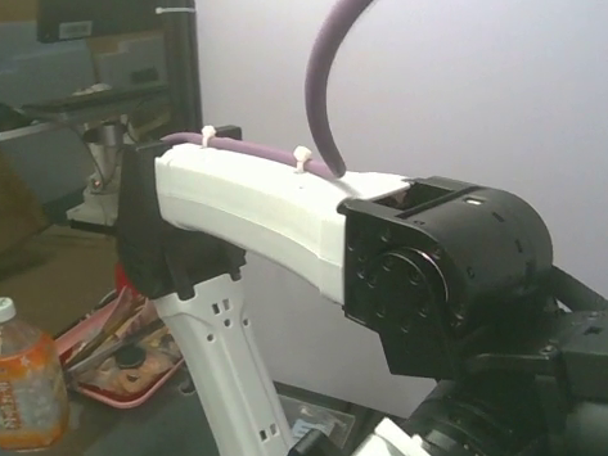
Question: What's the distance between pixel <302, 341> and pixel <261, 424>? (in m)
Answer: 0.350 meters

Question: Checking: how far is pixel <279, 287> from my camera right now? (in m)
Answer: 0.761 meters

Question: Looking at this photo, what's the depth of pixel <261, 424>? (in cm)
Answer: 42.8 centimeters

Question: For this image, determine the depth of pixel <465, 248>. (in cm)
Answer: 22.9 centimeters

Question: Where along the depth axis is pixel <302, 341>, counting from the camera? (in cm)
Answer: 77.7 centimeters

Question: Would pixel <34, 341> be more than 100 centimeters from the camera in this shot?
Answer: No

